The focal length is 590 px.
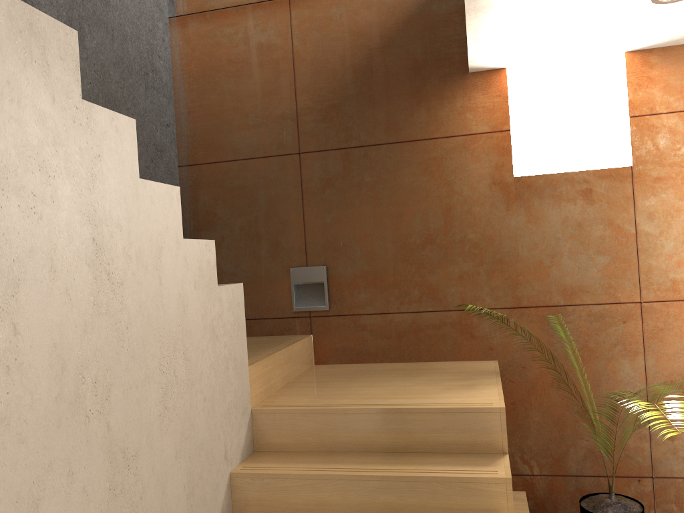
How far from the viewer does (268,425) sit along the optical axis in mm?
2516

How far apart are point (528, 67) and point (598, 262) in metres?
1.13

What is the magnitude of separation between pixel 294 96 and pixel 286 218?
2.38 ft

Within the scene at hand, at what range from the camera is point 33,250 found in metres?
1.36

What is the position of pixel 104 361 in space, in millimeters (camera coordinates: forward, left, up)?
(1584, 635, -279)

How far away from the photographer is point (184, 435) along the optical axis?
6.45 feet

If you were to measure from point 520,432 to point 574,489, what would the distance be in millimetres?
403

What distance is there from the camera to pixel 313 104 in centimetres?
349

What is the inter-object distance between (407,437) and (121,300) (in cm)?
128

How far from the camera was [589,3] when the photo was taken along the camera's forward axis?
2449mm

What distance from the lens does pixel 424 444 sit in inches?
93.1

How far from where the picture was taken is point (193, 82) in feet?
12.0

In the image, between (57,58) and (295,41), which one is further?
(295,41)

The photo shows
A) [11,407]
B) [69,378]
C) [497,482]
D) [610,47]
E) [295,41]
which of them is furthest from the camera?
[295,41]

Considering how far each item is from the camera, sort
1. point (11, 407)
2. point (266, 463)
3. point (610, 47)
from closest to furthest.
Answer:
point (11, 407) → point (266, 463) → point (610, 47)

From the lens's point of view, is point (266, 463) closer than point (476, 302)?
Yes

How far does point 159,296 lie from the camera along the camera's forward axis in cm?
187

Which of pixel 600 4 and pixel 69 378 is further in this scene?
pixel 600 4

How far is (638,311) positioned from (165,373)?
8.00ft

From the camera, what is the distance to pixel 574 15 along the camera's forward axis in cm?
257

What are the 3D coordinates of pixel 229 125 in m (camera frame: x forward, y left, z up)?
(3.61, 0.69, 0.80)

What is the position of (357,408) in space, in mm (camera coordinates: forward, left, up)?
(2427, -64, -623)

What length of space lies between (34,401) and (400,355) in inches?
91.1
